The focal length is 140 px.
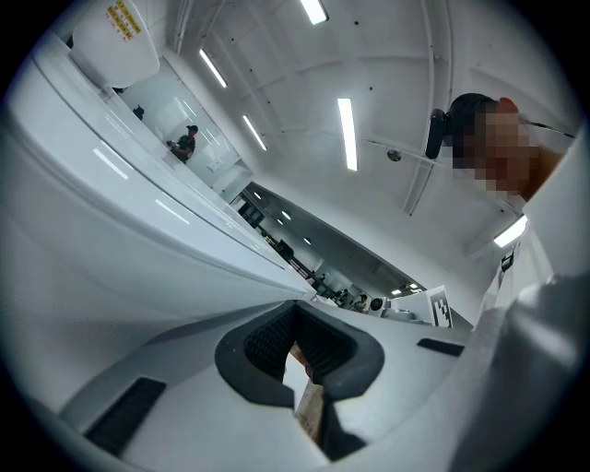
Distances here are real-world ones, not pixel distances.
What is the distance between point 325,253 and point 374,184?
258.0cm

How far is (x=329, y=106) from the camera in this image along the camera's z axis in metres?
2.23

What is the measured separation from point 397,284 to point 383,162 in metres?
4.28

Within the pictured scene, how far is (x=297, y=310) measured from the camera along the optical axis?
9.9 cm

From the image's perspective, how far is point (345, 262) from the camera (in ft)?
14.28

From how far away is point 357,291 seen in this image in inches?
180.60

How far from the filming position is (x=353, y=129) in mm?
1560

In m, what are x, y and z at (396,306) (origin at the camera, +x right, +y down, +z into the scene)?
(0.126, 0.091, 0.136)

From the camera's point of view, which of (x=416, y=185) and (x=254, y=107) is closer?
(x=416, y=185)

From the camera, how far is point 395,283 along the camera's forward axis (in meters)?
4.26

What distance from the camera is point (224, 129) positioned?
3688 mm

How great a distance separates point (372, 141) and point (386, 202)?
1425 millimetres

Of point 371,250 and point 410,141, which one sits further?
point 371,250

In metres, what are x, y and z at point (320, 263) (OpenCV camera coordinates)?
(0.867, 1.000, 4.476)

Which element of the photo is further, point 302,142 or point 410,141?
point 302,142

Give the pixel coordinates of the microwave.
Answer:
(112, 241)

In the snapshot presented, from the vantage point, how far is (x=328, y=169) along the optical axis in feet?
12.23

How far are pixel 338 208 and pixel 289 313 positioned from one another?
3.53 metres
